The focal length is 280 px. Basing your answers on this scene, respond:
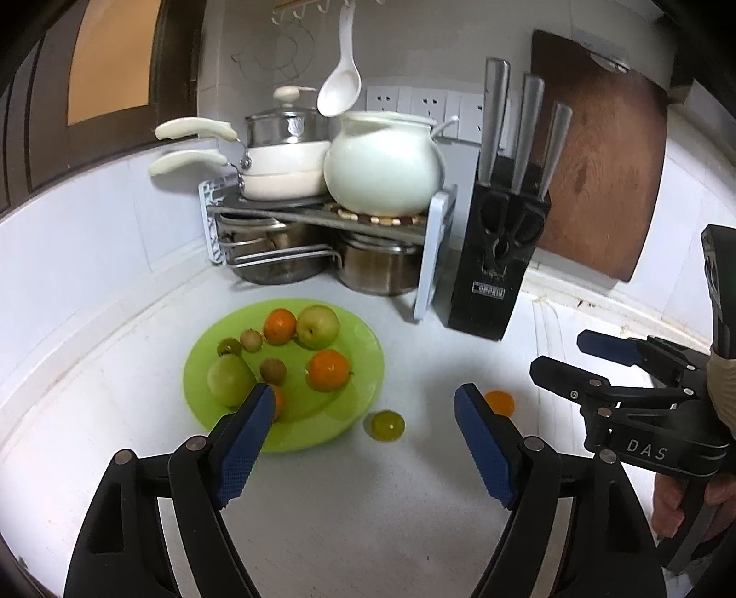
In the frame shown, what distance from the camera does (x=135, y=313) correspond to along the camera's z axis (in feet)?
1.160

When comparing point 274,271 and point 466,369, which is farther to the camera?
point 274,271

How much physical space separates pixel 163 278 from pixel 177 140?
10.29 inches

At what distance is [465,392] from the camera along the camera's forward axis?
0.344 feet

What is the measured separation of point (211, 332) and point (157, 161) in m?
0.278

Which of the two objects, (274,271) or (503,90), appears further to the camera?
(274,271)

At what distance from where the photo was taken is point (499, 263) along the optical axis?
30.6cm

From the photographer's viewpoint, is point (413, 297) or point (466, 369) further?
point (413, 297)

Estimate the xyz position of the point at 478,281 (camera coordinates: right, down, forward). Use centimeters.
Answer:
(14.1, -3.9, 33.2)

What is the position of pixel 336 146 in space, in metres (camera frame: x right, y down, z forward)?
(-0.035, -0.198, 0.296)

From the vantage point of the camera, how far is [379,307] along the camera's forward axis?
0.412 m

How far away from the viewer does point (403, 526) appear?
0.173m

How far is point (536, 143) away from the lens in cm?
20.2

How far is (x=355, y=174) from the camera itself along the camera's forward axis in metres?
0.293

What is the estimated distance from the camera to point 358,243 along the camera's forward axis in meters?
0.386

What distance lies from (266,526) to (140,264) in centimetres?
42.9

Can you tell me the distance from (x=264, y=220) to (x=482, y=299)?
314 mm
